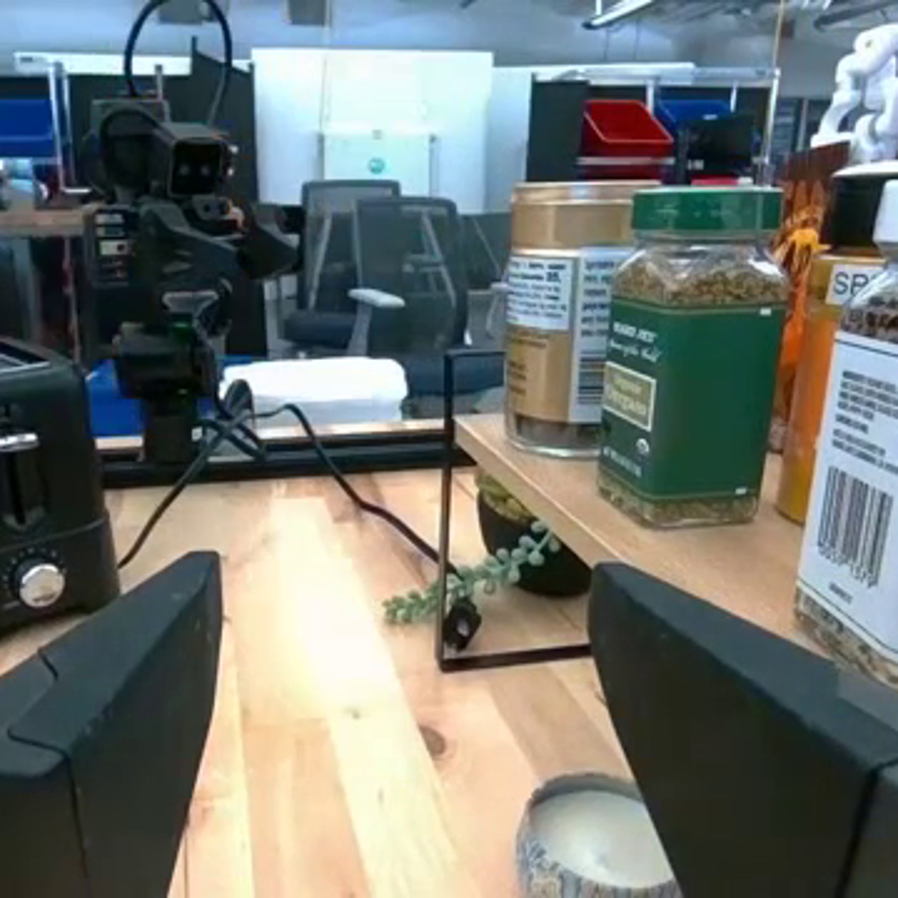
- If the image were mistakenly rotated a full 360 degrees, which side of centre would the jar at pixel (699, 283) land on, left or right?
= right
- If this picture were projected onto a translucent screen, which side would the jar be on for someone watching from behind it: right or left?
= left
